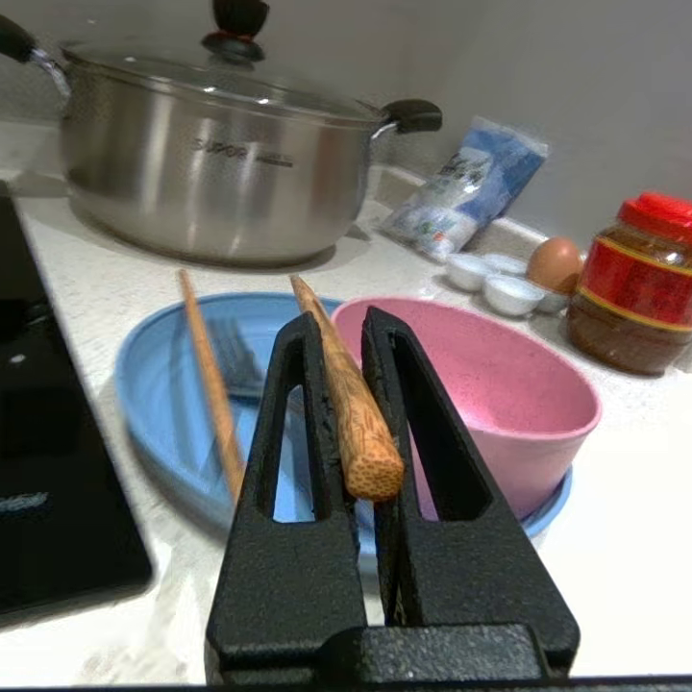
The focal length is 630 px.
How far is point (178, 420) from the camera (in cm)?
26.5
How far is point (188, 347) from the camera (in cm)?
30.6
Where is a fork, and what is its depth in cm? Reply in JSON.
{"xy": [237, 356], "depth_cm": 32.3}
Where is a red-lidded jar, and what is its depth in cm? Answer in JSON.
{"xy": [651, 283], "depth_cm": 40.8}
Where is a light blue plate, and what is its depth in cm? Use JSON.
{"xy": [164, 383], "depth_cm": 27.9}
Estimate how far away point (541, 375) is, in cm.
27.7
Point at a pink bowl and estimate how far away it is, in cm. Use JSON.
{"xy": [500, 383], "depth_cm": 29.1}
